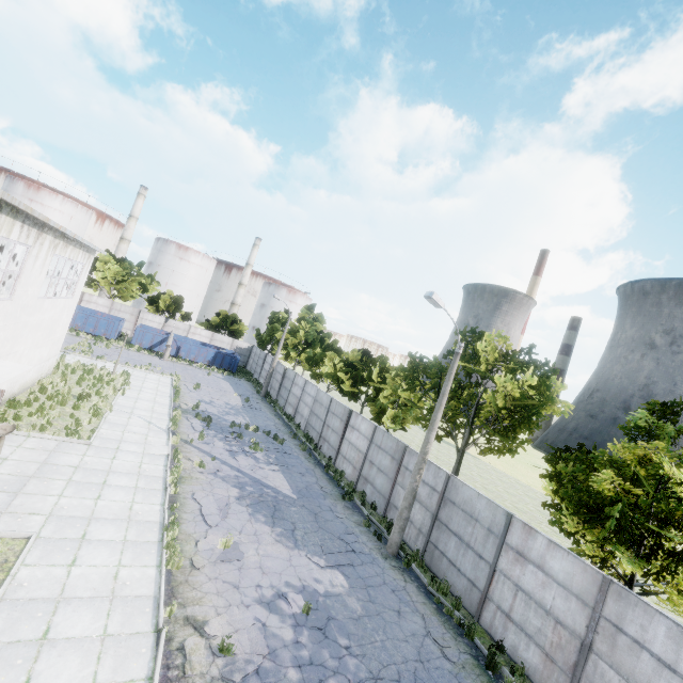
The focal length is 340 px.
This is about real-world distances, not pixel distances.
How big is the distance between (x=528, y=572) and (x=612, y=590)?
7.29 ft

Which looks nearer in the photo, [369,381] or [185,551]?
[185,551]

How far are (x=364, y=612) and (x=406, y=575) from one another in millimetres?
3125

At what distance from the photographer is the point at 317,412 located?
1016 inches

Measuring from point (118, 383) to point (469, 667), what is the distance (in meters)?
23.5

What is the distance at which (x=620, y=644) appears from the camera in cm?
834

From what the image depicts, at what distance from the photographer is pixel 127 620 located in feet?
24.4

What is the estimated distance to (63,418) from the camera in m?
15.6

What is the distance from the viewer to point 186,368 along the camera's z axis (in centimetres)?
3591

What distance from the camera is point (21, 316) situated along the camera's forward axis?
13633 millimetres

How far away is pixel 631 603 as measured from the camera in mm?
8398

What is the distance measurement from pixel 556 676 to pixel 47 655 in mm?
12007

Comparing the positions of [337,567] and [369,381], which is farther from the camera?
[369,381]

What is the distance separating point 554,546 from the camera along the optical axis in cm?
1014

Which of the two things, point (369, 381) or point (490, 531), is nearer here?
point (490, 531)

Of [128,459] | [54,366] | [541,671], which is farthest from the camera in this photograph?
[54,366]

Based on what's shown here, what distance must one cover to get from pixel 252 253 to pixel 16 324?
6766 cm

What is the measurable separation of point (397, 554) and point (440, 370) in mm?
10754

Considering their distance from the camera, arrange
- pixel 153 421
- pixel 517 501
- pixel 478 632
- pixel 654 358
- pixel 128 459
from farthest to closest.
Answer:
pixel 654 358, pixel 517 501, pixel 153 421, pixel 128 459, pixel 478 632

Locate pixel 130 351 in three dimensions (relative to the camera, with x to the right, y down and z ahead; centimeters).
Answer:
(-2154, 104, 3491)

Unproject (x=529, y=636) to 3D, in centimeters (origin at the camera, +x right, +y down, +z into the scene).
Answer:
(550, 862, 998)

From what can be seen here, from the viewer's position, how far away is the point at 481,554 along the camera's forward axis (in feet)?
39.1

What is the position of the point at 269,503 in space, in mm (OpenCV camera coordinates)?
(-3044, 6832, 14430)
